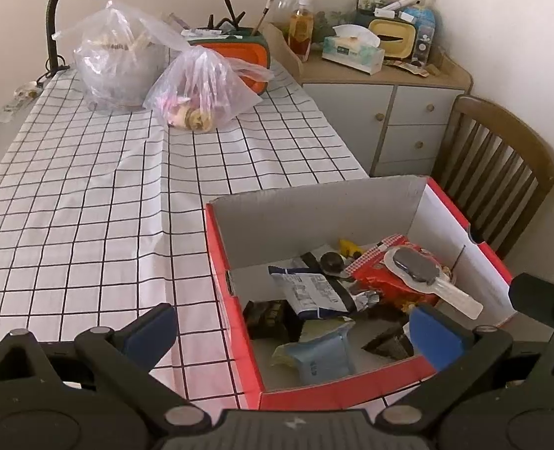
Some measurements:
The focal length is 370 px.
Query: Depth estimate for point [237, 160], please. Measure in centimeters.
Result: 61.2 centimeters
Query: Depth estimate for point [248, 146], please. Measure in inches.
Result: 25.3 inches
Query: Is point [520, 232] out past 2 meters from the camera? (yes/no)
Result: no
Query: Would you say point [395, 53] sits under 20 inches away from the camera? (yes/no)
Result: no
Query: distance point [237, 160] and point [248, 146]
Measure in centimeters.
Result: 4.6 centimeters
